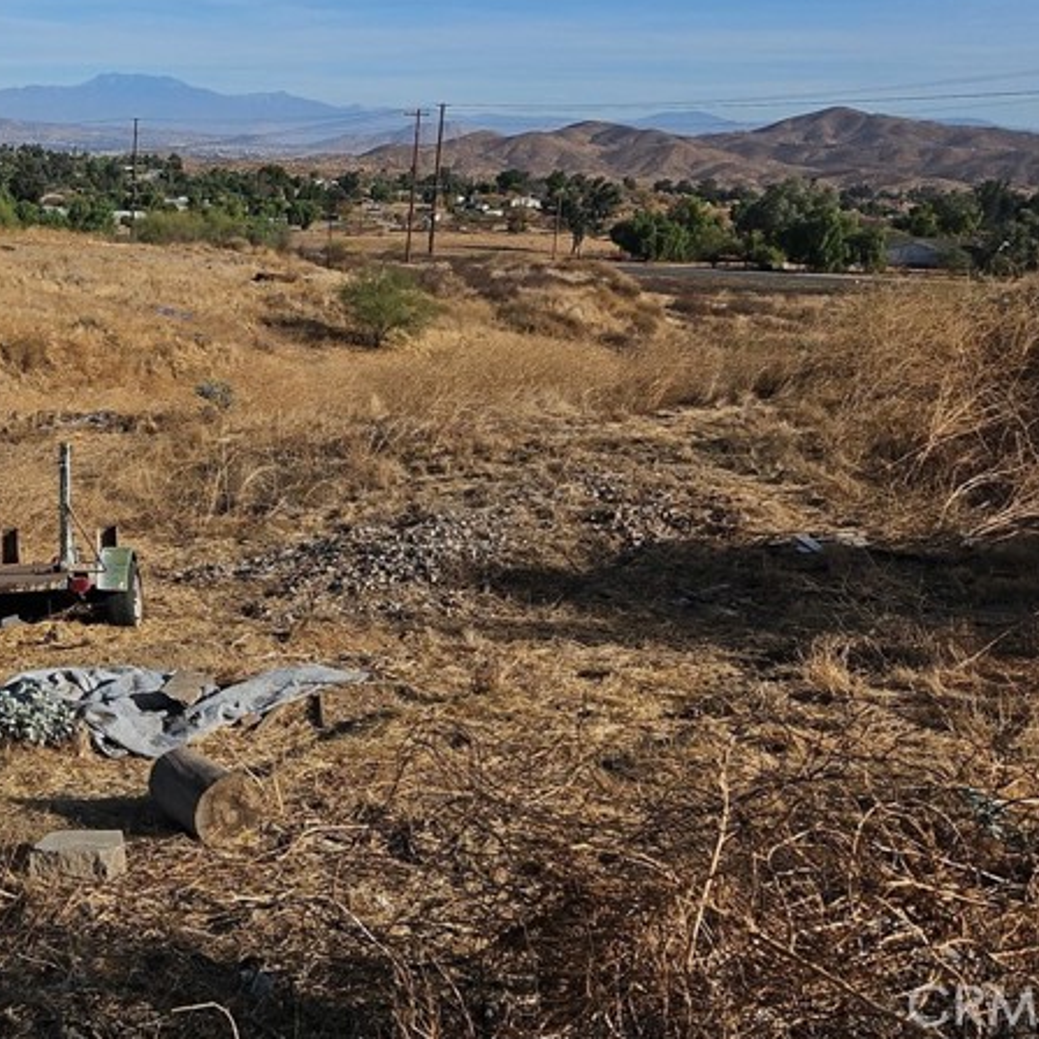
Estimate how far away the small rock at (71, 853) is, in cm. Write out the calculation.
Edge pixels: (27, 857), (127, 857)
Actual size ~ 32.1 cm
Size in pixels = 127 - 27 = 100 px
Focal length ~ 1300 px
Distance = focal length * actual size / size in pixels = 1300 * 32.1 / 100 = 417.3 cm
